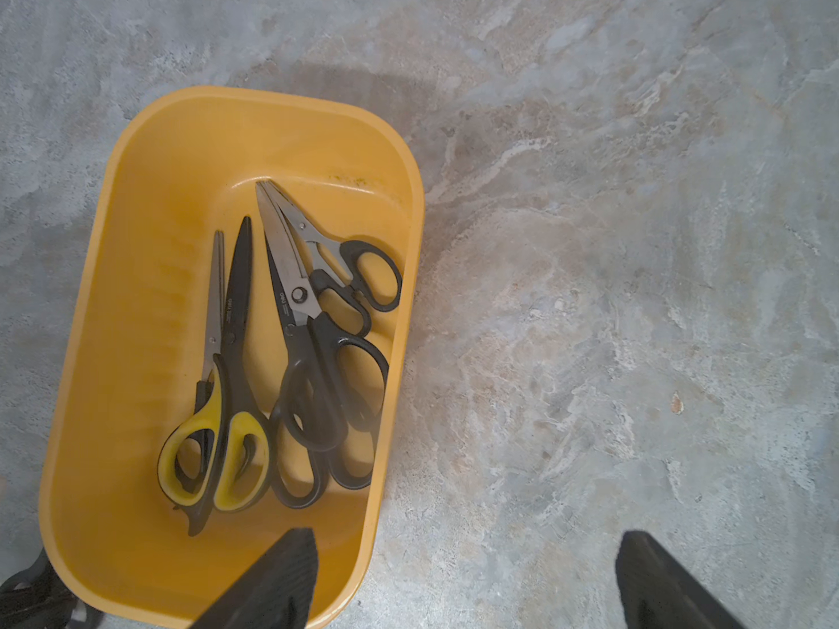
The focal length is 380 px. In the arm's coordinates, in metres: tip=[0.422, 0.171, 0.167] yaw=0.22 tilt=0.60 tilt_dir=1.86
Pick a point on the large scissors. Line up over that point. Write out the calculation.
Large scissors: at (225, 429)
Going straight down, the gripper lands at: (477, 446)
Offset right in the picture: about -0.155 m
Offset up in the picture: about 0.010 m
Picture right, in the arm's axes = (cos(yaw), sin(yaw)) = (cos(0.22), sin(0.22)) = (0.976, 0.218)
Picture up, in the arm's axes = (-sin(yaw), cos(yaw)) = (-0.218, 0.976)
Move = offset right * picture right + offset up * picture up = -0.155 * (0.976, 0.218) + 0.010 * (-0.218, 0.976) = (-0.153, -0.024) m
Goal = tip + move = (0.422, 0.171) + (-0.153, -0.024) = (0.269, 0.147) m
Distance to move = sqrt((-0.153)^2 + (-0.024)^2) = 0.155 m
Lined up before the move (within 0.02 m)? 0.155 >= 0.02, so no
